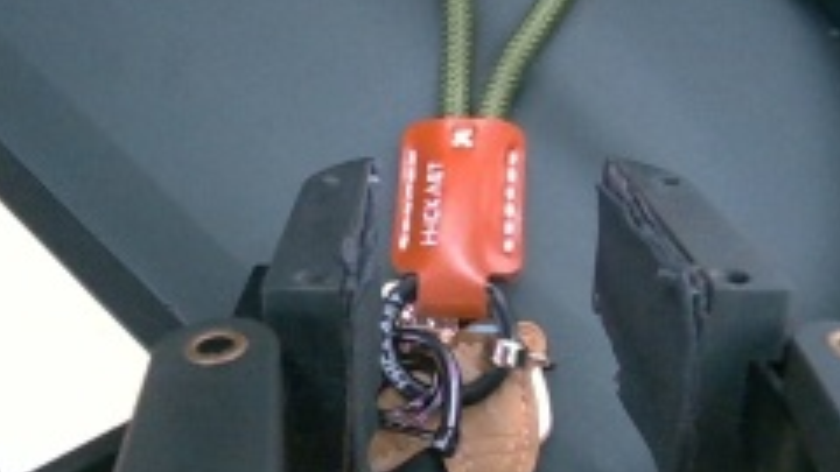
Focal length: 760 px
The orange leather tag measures 2.6 cm across.
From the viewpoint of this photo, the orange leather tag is 15.2 cm away.
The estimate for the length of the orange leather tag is 3.9 cm.
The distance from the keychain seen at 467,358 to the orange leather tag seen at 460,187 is 3.4 cm.
